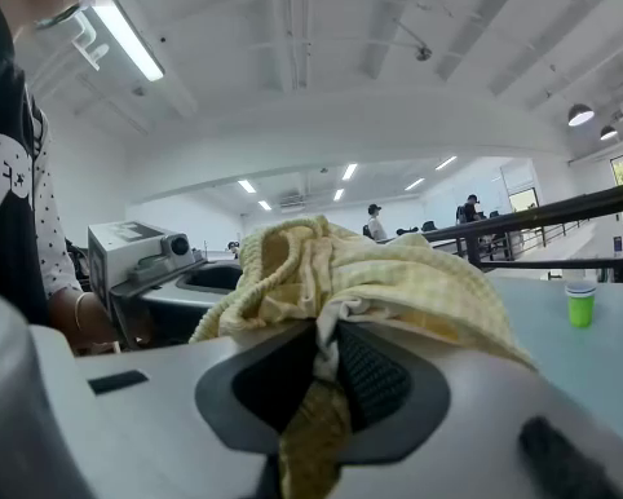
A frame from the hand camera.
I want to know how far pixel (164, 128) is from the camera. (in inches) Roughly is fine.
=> approximately 93 inches
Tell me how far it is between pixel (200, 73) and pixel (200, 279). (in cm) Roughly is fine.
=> approximately 309 centimetres
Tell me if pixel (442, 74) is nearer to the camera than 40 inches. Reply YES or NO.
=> NO
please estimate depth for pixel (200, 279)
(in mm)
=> approximately 174 millimetres
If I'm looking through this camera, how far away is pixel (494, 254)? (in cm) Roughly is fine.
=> approximately 321 centimetres
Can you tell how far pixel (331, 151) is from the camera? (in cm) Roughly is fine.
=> approximately 246 centimetres
